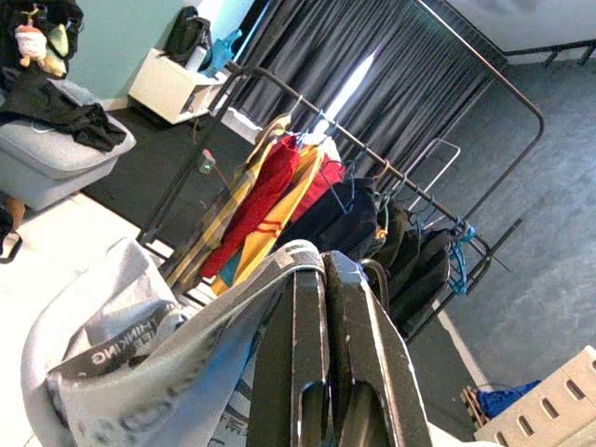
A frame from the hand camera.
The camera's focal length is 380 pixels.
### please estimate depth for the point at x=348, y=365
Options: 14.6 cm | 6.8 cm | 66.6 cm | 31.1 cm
6.8 cm

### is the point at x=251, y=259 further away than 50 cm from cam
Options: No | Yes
Yes

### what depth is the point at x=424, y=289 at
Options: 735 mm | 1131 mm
1131 mm

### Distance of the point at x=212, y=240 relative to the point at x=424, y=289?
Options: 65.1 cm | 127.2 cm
65.1 cm

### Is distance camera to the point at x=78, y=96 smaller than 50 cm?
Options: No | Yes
No

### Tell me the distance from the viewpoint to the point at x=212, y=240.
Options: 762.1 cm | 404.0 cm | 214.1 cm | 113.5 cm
113.5 cm

